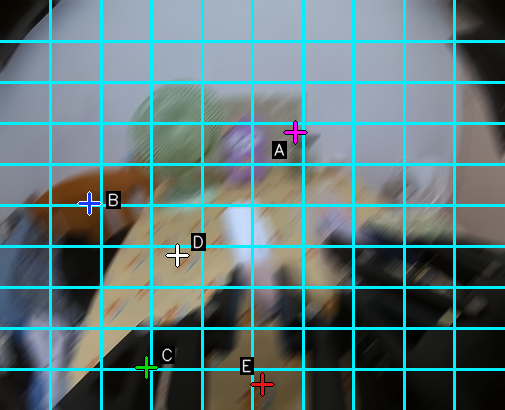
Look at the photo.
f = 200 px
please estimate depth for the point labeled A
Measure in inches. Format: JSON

{"estimate_in": 26.7}

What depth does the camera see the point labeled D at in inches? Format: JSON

{"estimate_in": 14.1}

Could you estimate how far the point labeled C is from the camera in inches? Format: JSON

{"estimate_in": 1.6}

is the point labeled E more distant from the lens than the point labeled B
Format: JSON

{"estimate": false}

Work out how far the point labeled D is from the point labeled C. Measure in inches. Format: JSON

{"estimate_in": 13.4}

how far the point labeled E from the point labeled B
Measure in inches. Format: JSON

{"estimate_in": 36.1}

